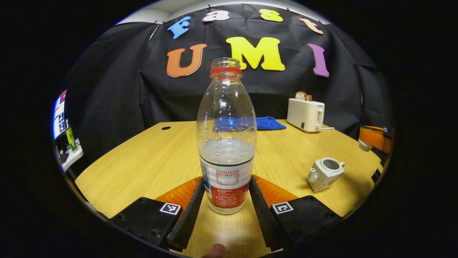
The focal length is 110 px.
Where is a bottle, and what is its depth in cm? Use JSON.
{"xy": [226, 115], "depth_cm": 9.1}
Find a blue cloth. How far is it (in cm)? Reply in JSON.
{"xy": [267, 124], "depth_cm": 49.6}
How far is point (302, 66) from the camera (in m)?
0.480
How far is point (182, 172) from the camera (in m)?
0.227
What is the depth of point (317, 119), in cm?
38.3
